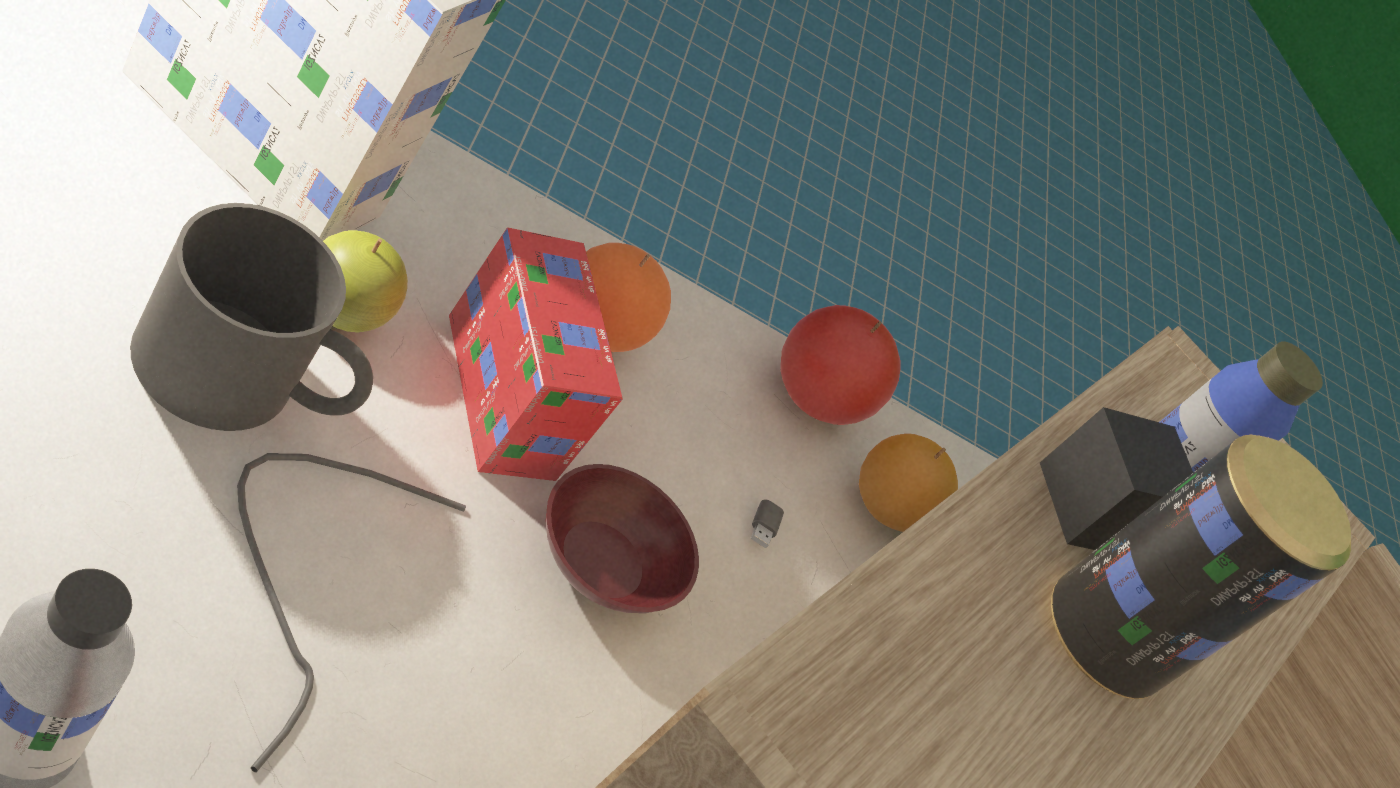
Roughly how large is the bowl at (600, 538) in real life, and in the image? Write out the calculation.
Real size ≈ 9.1 cm
Endpoints: (547, 538), (694, 538)
Size in pixels = 694 - 547 = 147 px
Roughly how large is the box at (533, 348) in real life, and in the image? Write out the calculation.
Real size ≈ 15.1 cm
Endpoints: (511, 228), (558, 477)
Size in pixels = √((558 - 511)² + (477 - 228)²) = 253 px
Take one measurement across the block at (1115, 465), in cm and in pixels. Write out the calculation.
Real size ≈ 6.9 cm
Endpoints: (1056, 512), (1167, 425)
Size in pixels = √((1167 - 1056)² + (512 - 425)²) = 141 px
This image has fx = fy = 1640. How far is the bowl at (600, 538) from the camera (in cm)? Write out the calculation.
Distance from the camera = focal length × real size / size in pixels = 1640 × 9.1 / 147 = 101.5 cm
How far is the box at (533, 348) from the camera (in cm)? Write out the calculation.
Distance from the camera = focal length × real size / size in pixels = 1640 × 15.1 / 253 = 97.9 cm
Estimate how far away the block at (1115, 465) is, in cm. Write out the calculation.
Distance from the camera = focal length × real size / size in pixels = 1640 × 6.9 / 141 = 80.3 cm
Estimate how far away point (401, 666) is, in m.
0.86
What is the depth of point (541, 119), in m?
2.25
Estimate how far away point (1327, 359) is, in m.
3.06
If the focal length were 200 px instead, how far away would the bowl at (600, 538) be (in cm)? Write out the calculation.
Distance from the camera = focal length × real size / size in pixels = 200 × 9.1 / 147 = 12.4 cm
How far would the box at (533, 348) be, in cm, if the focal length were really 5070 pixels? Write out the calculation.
Distance from the camera = focal length × real size / size in pixels = 5070 × 15.1 / 253 = 302.6 cm
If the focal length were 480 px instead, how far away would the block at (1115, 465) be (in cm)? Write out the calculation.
Distance from the camera = focal length × real size / size in pixels = 480 × 6.9 / 141 = 23.5 cm
